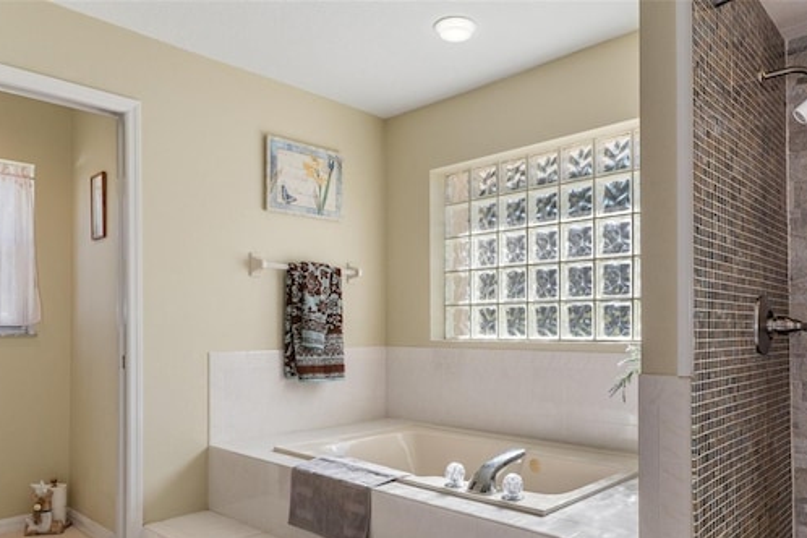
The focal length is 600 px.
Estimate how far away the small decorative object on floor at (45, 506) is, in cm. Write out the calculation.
Edge pixels: (52, 478), (52, 534)
Actual size ≈ 30.6 cm
Size in pixels = 534 − 478 = 56 px
Distance = focal length × actual size / size in pixels = 600 × 30.6 / 56 = 327.9 cm
